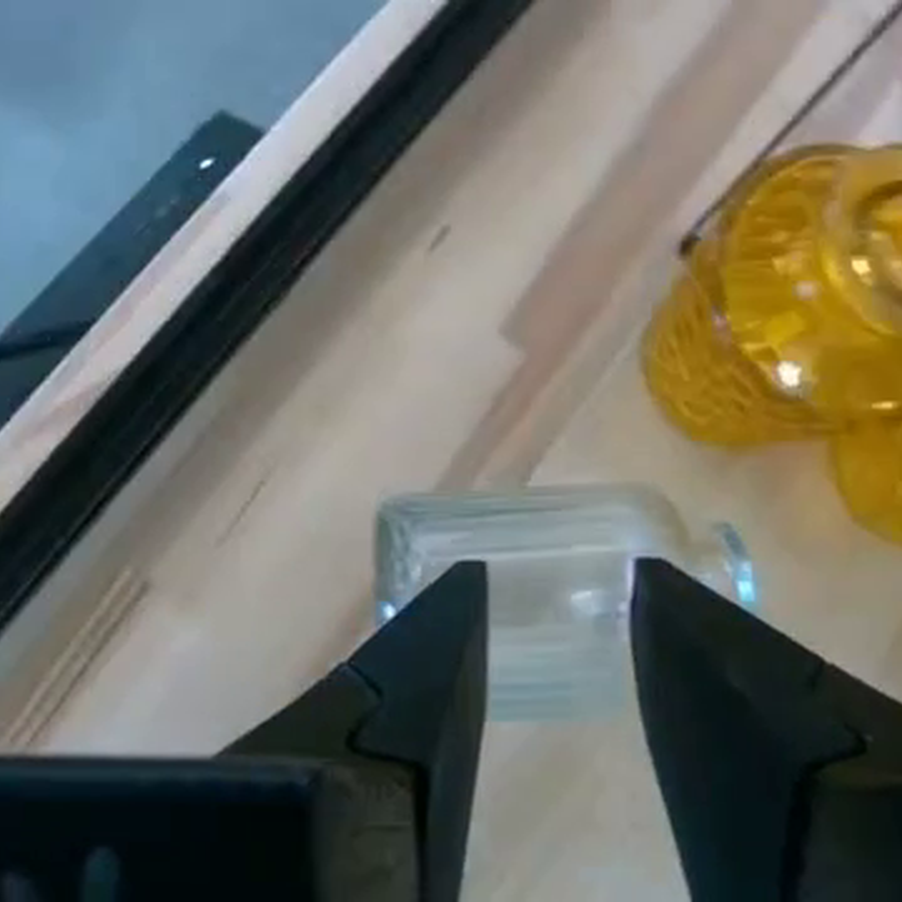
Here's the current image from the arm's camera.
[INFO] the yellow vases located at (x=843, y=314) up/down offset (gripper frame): up: 2.5 cm
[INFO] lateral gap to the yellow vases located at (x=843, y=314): right: 6.4 cm
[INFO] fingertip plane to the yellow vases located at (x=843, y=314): 7.8 cm
